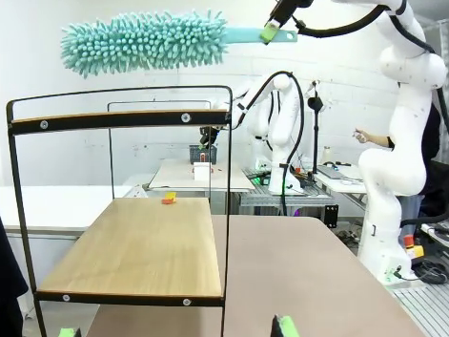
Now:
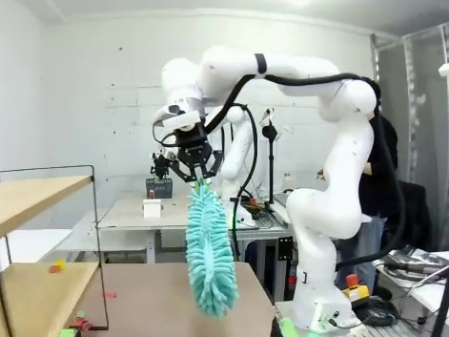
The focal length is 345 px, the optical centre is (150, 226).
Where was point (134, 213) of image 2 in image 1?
[183, 176]
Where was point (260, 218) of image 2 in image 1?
[306, 186]
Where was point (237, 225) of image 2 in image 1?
[286, 191]
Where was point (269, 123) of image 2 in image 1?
[315, 95]
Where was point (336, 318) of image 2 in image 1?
[399, 271]
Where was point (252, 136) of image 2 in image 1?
[299, 105]
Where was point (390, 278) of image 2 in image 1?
[440, 241]
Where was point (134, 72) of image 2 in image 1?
hidden
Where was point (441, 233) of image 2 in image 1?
out of view
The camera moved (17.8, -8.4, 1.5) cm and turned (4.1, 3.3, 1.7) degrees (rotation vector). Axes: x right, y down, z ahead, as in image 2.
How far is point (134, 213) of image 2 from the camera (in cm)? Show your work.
Match in image 1: (183, 176)
Lens distortion: small
With the camera's turn undone = (183, 176) rotated by (-4.1, -3.3, -1.7) degrees = (162, 200)
Parallax in x = 162 - 134 = 28 px
Pixels from centre = 162 - 150 = 12 px
Depth = (focal length * move right - pixels from centre * move ahead) / parallax = (345 * 17.8 - 12 * 1.5) / 28 = (6141 - 18) / 28 = 6123 / 28 = 218.7 cm
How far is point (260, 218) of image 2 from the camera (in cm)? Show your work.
Match in image 1: (306, 186)
Lens distortion: too large to triangulate
Depth by eye ~ 216.3 cm
